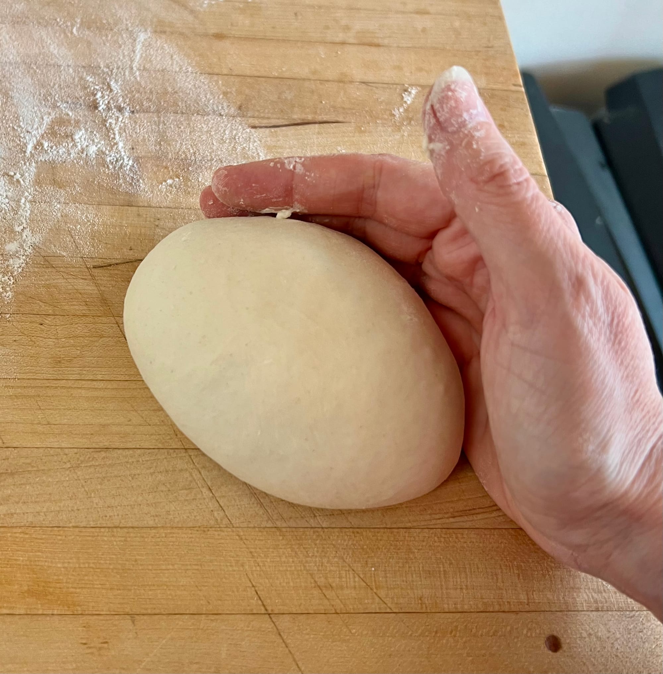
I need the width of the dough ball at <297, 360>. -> 8.8 cm
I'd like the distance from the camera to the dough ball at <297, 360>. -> 28.0 cm
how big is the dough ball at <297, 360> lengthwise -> 12.5 cm
